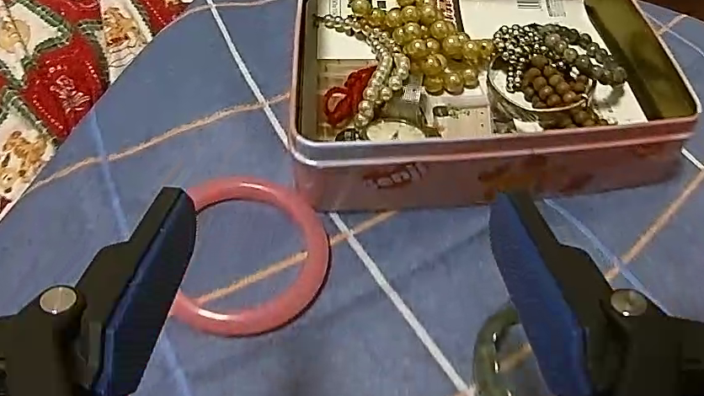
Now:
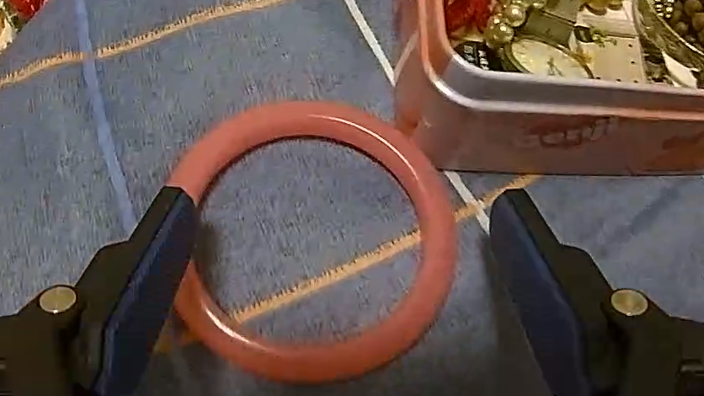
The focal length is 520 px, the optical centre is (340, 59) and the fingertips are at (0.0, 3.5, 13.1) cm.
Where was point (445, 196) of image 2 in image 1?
[323, 228]
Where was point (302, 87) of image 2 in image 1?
[238, 168]
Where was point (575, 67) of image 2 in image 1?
[417, 135]
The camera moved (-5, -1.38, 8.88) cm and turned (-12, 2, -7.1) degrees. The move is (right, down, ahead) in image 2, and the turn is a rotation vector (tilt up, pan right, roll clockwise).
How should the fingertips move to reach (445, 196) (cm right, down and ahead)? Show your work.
Same point in image 1: (323, 228)
Lens distortion: small
Without the rotation = (323, 228) rotated by (12, -2, 7.1) degrees = (293, 110)
Disparity in x = 293 − 445 = -152 px
Pixels from centre = 293 − 340 = -47 px
Depth = (focal length × move right − pixels from centre × move ahead) ÷ disparity = (520 × (-5) − (-47) × 8.88) ÷ (-152) = (-2600 − (-417.36)) ÷ (-152) = -2182.64 ÷ (-152) = 14.4 cm
Right of the camera ≈ 3.0 cm
Down from the camera ≈ 3.9 cm
From the fingertips = (right, down, depth) − fingertips = (3.0, 3.9, 14.4) − (0.0, 3.5, 13.1) = (3.0, 0.4, 1.3) cm
Would the fingertips close on that exact spot? maybe
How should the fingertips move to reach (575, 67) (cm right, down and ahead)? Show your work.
Same point in image 1: (417, 135)
Lens distortion: too large to triangulate
Depth ≈ 15.8 cm
Right of the camera ≈ 7.7 cm
Down from the camera ≈ 0.3 cm
From the fingertips = (right, down, depth) − fingertips = (7.7, 0.3, 15.8) − (0.0, 3.5, 13.1) = (7.7, -3.2, 2.7) cm
Would the fingertips close on that exact spot? no
